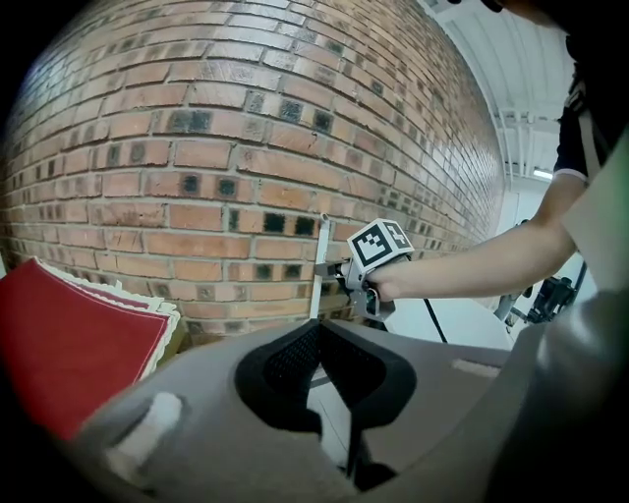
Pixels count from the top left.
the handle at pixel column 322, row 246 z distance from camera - 14.8 inches.
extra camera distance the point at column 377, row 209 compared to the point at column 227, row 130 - 7.8 inches.
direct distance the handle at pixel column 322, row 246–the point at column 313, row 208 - 3.9 inches.
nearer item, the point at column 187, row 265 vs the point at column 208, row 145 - The point at column 208, row 145.
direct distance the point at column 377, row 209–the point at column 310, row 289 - 11.9 inches.
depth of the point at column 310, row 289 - 16.3 inches.
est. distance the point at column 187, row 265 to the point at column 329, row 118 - 17.8 inches.
